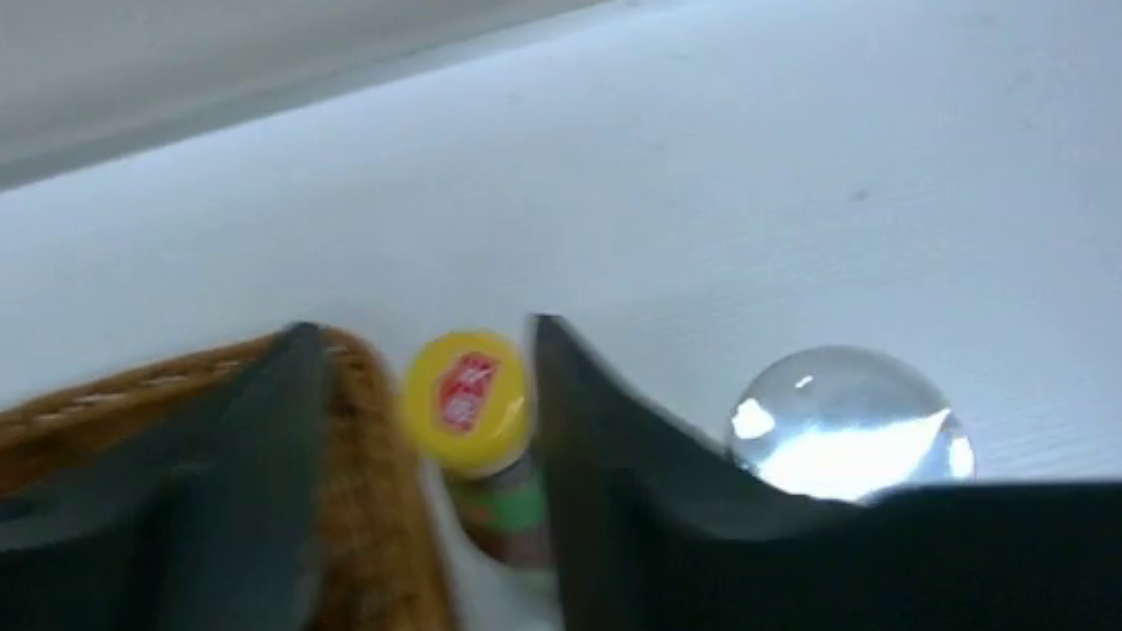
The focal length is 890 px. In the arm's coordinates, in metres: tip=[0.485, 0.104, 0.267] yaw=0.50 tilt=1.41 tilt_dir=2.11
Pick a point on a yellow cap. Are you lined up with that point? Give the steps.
Yellow cap: at (464, 385)
Spot straight below the gripper: (491, 436)
Offset right in the image ≈ -0.005 m
Offset up in the image ≈ 0.011 m
Image right, in the arm's axes = (cos(yaw), sin(yaw)) = (cos(0.50), sin(0.50)) = (0.878, 0.479)
Image up, in the arm's axes = (-sin(yaw), cos(yaw)) = (-0.479, 0.878)
Move = offset right · image right + offset up · image up = -0.005 · (0.878, 0.479) + 0.011 · (-0.479, 0.878) = (-0.010, 0.007) m
Target = tip + move = (0.485, 0.104) + (-0.010, 0.007) = (0.475, 0.111) m
Distance to move = √((-0.010)² + 0.007²) = 0.012 m
Lined up (within 0.02 m)? 0.012 < 0.02, so yes
